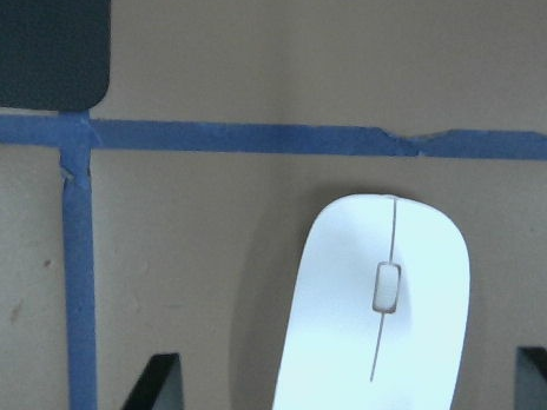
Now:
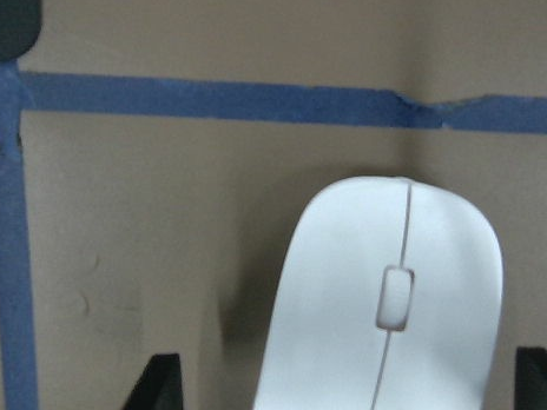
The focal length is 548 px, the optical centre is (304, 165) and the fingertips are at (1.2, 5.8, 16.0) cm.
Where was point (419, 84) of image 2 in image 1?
[399, 122]
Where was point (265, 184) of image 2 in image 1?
[282, 202]
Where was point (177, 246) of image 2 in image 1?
[212, 254]
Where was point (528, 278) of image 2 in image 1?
[491, 273]
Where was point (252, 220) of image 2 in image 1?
[273, 231]
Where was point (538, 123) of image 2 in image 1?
[492, 150]
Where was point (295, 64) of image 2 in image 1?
[304, 109]
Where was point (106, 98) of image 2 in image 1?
[158, 138]
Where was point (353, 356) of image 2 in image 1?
[355, 335]
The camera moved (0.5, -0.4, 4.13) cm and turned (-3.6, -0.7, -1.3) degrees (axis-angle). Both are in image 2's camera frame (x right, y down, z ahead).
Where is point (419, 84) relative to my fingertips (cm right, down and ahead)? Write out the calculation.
In image 1: (399, 122)
Lens distortion: small
Corrected for the turn = (399, 122) rotated by (3.6, 0.7, 1.3) degrees = (408, 89)
Disparity in x = 408 − 419 = -11 px
Pixels from centre = 408 − 304 = 104 px
Depth = (focal length × move right − pixels from centre × move ahead) ÷ disparity = (548 × 0.5 − 104 × 4.13) ÷ (-11) = (274 − 429.52) ÷ (-11) = -155.52 ÷ (-11) = 14.1 cm
Right of the camera = (x − centre x) × depth ÷ focal length = (419 − 304) × 14.1 ÷ 548 = 3.0 cm
Down from the camera = (y − centre y) × depth ÷ focal length = (84 − 165) × 14.1 ÷ 548 = -2.1 cm
Offset = (right, down, depth) − fingertips = (3.0, -2.1, 14.1) − (1.2, 5.8, 16.0) = (1.8, -7.9, -1.9) cm
Would closing now pinch that exact spot? no
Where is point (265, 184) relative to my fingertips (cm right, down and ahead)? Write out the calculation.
In image 1: (282, 202)
Lens distortion: small
Corrected for the turn = (282, 202) rotated by (3.6, 0.7, 1.3) degrees = (288, 167)
Disparity in x = 288 − 265 = 23 px
Pixels from centre = 288 − 304 = -16 px
Depth = (focal length × move right − pixels from centre × move ahead) ÷ disparity = (548 × 0.5 − (-16) × 4.13) ÷ 23 = (274 − (-66.08)) ÷ 23 = 340.08 ÷ 23 = 14.8 cm
Right of the camera = (x − centre x) × depth ÷ focal length = (265 − 304) × 14.8 ÷ 548 = -1.1 cm
Down from the camera = (y − centre y) × depth ÷ focal length = (184 − 165) × 14.8 ÷ 548 = 0.5 cm
Offset = (right, down, depth) − fingertips = (-1.1, 0.5, 14.8) − (1.2, 5.8, 16.0) = (-2.3, -5.3, -1.2) cm
Would closing now pinch that exact spot? no
